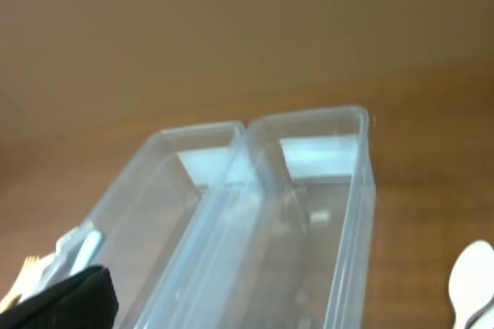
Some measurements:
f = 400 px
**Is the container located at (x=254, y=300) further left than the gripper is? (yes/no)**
yes

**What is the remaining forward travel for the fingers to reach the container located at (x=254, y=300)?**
~204 mm

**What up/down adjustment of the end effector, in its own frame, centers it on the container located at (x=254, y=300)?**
down by 218 mm

